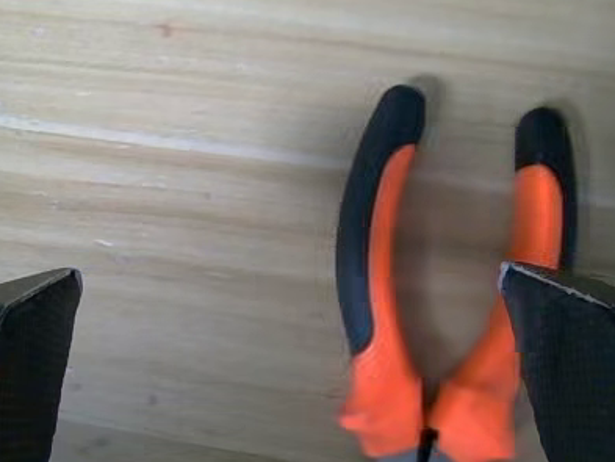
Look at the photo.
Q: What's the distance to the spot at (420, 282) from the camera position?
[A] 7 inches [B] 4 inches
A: [A]
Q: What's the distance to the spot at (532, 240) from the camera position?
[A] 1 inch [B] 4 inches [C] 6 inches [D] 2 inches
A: [C]
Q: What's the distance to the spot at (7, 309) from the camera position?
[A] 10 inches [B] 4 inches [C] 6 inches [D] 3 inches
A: [D]
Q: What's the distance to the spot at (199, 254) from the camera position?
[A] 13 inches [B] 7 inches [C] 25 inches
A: [B]
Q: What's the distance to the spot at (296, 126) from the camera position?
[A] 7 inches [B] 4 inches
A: [A]
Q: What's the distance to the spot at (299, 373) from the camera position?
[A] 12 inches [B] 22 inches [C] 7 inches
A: [C]
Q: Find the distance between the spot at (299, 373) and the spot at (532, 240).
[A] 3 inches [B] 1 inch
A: [A]
